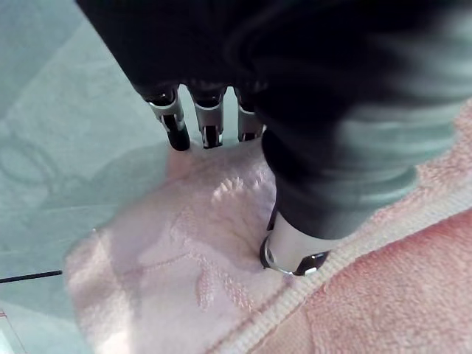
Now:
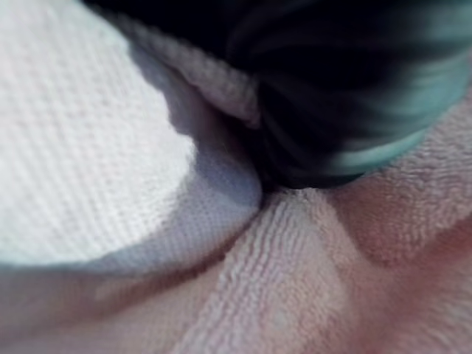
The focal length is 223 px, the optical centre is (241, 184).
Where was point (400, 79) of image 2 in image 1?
moved
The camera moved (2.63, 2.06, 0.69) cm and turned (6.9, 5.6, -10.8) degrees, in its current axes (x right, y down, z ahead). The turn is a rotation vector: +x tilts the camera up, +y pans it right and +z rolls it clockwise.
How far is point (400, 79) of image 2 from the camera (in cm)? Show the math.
Same point in image 1: it moved, so can't triangulate
Estimated depth: about 4.7 cm
